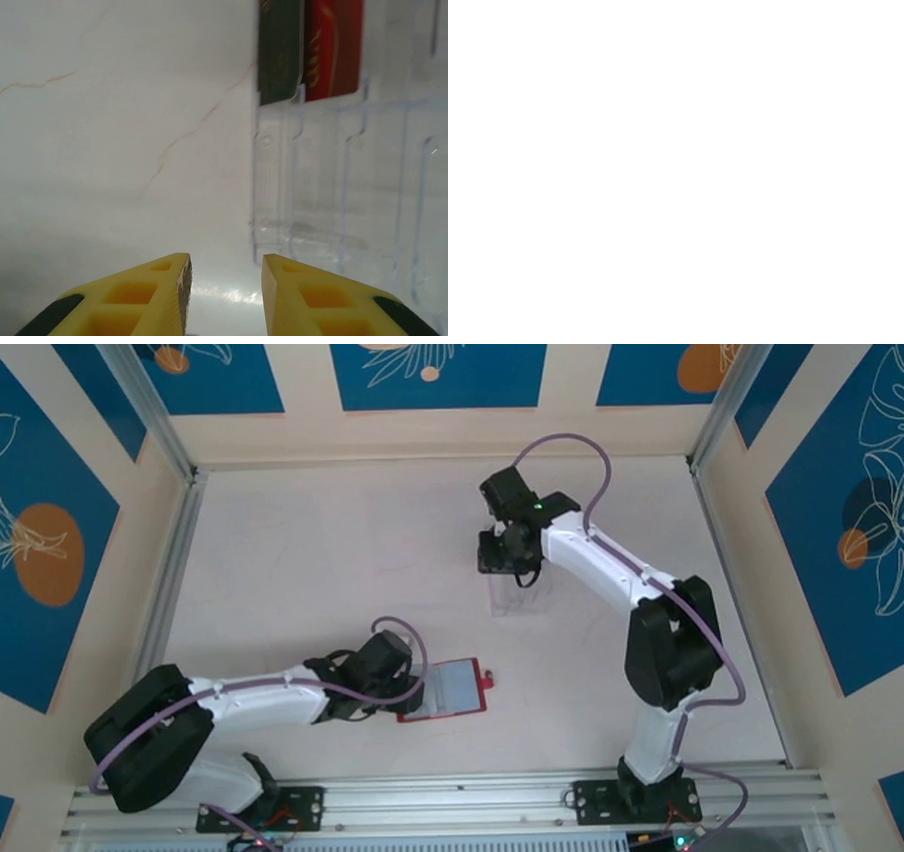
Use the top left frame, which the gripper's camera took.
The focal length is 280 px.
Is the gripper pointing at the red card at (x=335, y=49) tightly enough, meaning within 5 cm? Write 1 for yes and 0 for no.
0

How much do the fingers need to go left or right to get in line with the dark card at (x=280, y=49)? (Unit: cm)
3.3 cm to the right

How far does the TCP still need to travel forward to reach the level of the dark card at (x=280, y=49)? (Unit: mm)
~114 mm

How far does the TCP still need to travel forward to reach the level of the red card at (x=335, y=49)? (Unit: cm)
~7.9 cm

